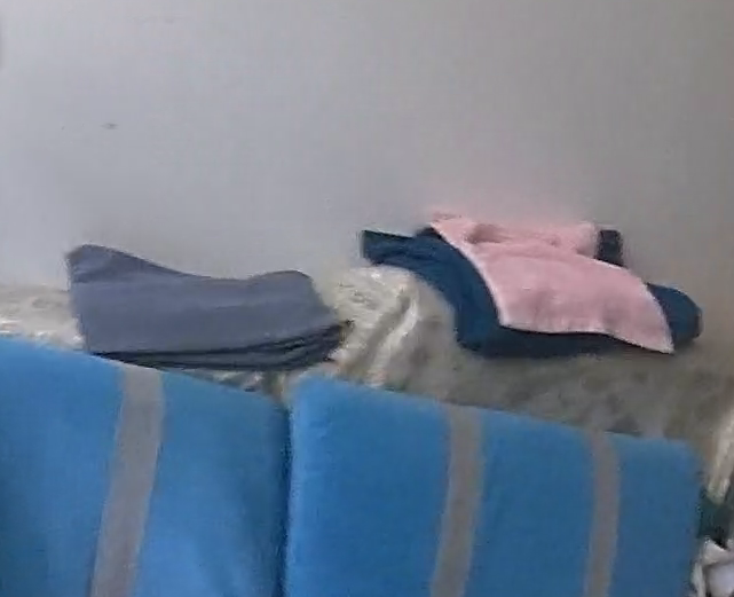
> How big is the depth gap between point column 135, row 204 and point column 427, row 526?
16.0 cm
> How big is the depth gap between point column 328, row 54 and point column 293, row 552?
25.2 cm
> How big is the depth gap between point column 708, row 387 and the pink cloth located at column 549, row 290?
16.0 cm
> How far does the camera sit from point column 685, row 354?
113.4 cm
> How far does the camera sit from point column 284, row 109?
106.2 cm
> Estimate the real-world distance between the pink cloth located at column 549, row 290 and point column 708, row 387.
34.4 cm
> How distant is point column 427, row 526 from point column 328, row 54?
59.5 cm
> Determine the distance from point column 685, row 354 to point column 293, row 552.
63.8 cm
